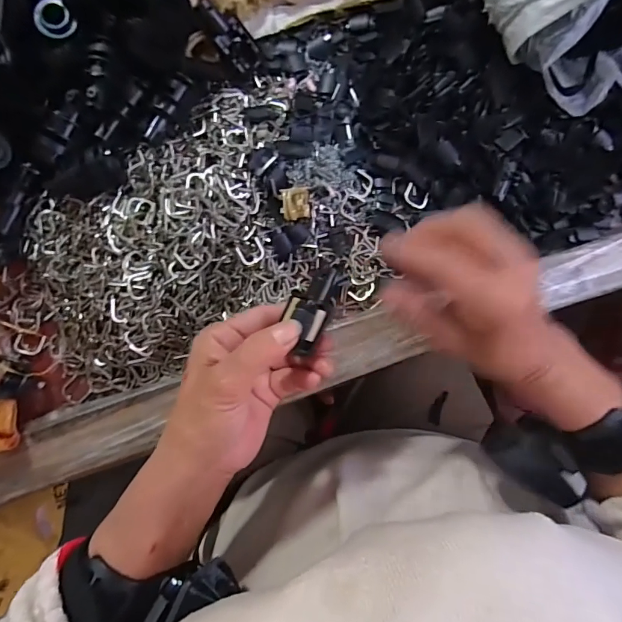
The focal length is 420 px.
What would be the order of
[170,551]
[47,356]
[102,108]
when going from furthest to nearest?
1. [47,356]
2. [102,108]
3. [170,551]

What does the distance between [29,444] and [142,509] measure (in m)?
0.124

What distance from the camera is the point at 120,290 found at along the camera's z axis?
284 millimetres

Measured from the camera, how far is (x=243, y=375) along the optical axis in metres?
0.212

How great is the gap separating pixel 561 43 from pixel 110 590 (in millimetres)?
398

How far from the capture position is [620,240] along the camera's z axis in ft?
1.038

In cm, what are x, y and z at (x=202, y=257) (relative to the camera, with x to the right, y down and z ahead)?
(-7.7, -3.8, 29.5)

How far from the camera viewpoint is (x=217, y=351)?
23.8 cm

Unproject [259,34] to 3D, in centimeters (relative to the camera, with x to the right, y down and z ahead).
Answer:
(-4.0, -21.5, 32.3)

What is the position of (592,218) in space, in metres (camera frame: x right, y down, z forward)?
(0.220, -0.072, 0.325)

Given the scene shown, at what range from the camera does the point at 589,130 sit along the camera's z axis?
1.042ft

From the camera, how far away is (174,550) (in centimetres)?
24.0

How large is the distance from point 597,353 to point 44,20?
63.7cm

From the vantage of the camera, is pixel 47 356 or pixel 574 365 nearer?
pixel 574 365

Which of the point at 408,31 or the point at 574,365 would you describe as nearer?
the point at 574,365

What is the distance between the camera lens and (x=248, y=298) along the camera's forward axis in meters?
0.313

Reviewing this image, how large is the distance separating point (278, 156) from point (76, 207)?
14.9 centimetres

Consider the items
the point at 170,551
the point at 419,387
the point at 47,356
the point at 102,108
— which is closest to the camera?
the point at 170,551

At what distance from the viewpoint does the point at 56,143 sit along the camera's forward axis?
0.924 ft

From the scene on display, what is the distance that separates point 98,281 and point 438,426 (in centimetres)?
32.6

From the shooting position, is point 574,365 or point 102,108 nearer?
point 574,365

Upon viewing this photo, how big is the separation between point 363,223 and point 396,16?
161mm

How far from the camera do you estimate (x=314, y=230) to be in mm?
321
